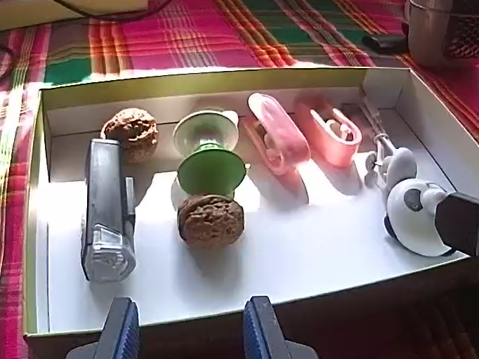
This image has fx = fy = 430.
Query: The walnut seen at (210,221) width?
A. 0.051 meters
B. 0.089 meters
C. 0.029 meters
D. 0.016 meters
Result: C
